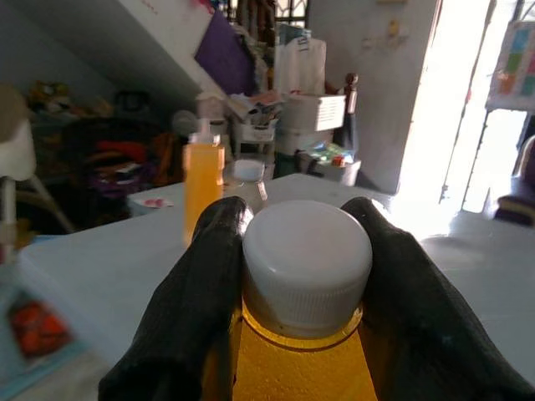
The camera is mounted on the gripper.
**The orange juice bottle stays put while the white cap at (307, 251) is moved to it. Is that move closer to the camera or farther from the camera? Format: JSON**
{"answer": "farther"}

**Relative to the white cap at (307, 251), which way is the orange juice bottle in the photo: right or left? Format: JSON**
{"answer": "left"}

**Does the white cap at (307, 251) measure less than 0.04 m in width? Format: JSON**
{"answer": true}

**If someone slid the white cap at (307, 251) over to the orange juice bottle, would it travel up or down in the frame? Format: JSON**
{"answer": "up"}

